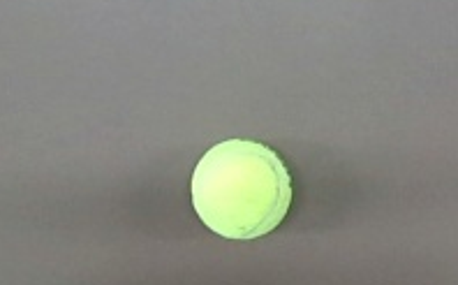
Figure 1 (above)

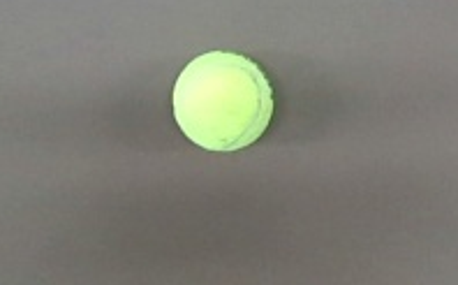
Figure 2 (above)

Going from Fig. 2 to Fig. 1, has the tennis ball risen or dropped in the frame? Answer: Dropped
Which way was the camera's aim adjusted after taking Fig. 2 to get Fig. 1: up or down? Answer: Up
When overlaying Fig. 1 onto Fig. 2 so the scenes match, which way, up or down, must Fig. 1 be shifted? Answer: Up
